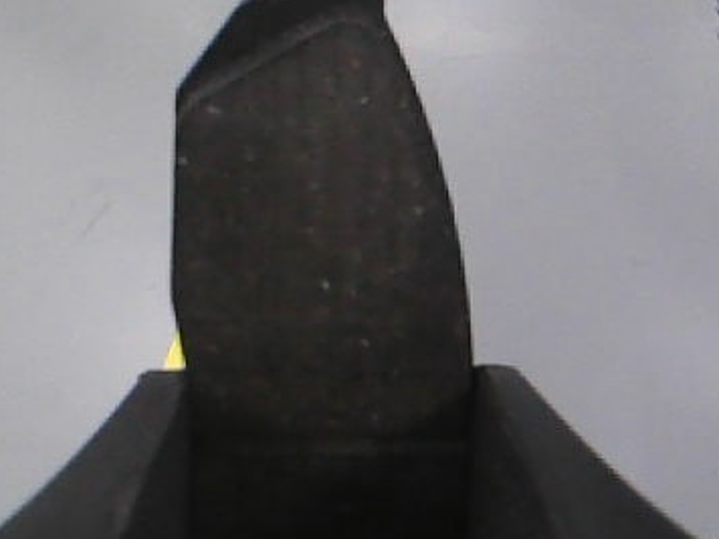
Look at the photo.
From this vantage point, how far off is the point at (467, 71) (cm)? A rough figure will do. Digits only.
210
Quick one: the point at (307, 17) nearer the lens than the point at (25, 479)?
yes
What's the distance to the point at (572, 172) from the camera position (cm)? A rough figure will do. Digits only.
184
the camera and the point at (596, 3) more than 100 centimeters apart?
yes
How much distance separates the camera from the point at (77, 47) (cm)? A rough figure will do. Digits only.
220
Estimate how far from the lens the point at (711, 85) is. (Unit: cm) A rough figure will do. Digits only.
205
